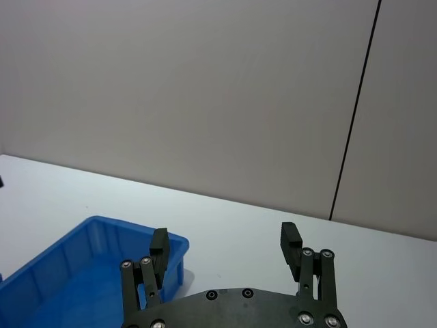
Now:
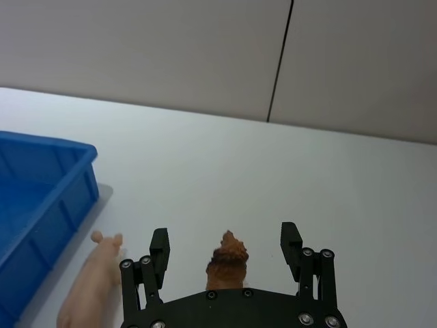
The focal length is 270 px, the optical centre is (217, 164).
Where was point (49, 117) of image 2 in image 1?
[144, 204]
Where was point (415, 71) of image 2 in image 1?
out of view
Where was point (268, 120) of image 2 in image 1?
[330, 218]
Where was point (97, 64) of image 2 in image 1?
[185, 163]
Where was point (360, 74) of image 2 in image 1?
[421, 183]
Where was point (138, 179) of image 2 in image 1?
[214, 267]
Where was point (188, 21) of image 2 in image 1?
[262, 136]
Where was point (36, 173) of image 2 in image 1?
[138, 255]
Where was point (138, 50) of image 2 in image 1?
[219, 155]
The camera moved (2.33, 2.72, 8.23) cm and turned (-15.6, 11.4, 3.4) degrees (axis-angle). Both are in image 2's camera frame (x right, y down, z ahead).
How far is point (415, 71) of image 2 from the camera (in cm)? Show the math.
Same point in image 1: out of view, so can't triangulate
Estimated depth ~ 42.3 cm
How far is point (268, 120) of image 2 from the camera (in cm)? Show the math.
Same point in image 1: (330, 218)
Lens distortion: small
Without the rotation = (330, 218) rotated by (15.6, -11.4, -3.4) degrees = (270, 138)
Parallax in y = 138 - 120 = 18 px
Pixels from centre = 138 - 164 = -26 px
Depth = (focal length * move down - pixels from centre * move ahead) / parallax = (270 * 2.72 - (-26) * 8.23) / 18 = (734.4 - (-213.98)) / 18 = 948.38 / 18 = 52.7 cm
